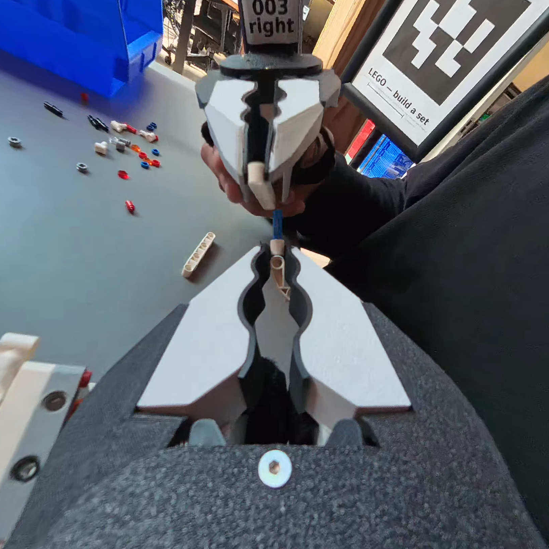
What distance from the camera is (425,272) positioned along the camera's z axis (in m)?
0.261

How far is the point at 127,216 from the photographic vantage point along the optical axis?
0.745 ft

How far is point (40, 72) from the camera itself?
30.6 cm

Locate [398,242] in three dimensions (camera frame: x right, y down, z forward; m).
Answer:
(0.139, -0.035, 0.299)

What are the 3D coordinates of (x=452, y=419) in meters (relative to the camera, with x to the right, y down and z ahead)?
(0.040, 0.033, 0.060)

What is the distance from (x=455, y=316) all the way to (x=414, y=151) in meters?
0.442

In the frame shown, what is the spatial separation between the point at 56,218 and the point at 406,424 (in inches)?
9.43

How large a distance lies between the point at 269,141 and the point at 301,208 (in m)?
0.132

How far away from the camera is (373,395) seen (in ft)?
0.214

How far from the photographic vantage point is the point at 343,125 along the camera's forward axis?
2.403 feet

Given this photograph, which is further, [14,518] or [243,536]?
[14,518]

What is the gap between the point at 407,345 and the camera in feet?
0.259

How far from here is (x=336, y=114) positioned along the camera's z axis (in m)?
0.712

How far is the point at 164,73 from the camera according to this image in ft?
1.577

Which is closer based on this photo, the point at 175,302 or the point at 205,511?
the point at 205,511

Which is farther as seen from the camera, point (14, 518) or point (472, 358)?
point (472, 358)

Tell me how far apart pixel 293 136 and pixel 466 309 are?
19.7cm

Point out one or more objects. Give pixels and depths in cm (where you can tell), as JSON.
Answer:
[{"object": "blue pin", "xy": [277, 228], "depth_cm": 14.4}, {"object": "blue bin", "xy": [60, 18], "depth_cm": 28.1}, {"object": "small cream connector", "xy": [280, 272]}, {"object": "white beam", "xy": [198, 254], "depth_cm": 22.5}, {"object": "grey table", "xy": [43, 236], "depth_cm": 18.3}]
